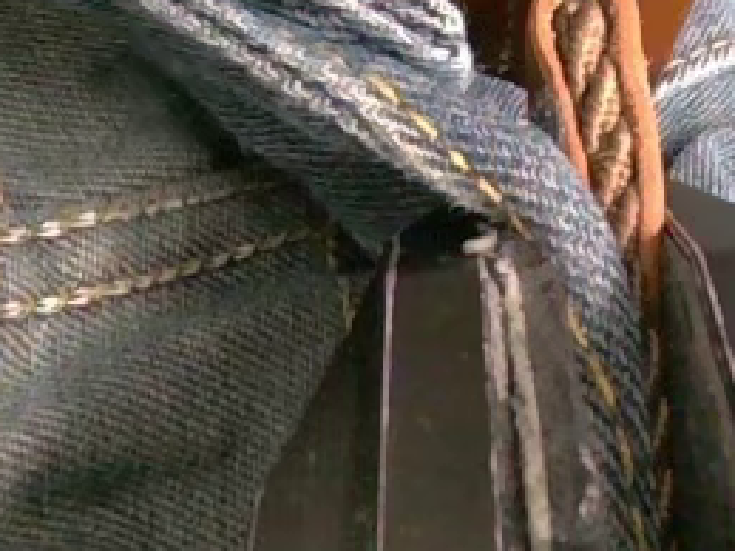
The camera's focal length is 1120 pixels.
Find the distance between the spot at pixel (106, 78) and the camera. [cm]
It's about 11.0 cm away.
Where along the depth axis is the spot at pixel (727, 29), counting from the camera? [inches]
I'd say 5.6 in.
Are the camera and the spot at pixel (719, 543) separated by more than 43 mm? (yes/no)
Yes
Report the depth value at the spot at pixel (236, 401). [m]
It's about 0.105 m away.
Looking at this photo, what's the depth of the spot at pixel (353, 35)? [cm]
8.2 cm from the camera.
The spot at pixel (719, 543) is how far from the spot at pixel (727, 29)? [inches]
About 3.8 in apart.
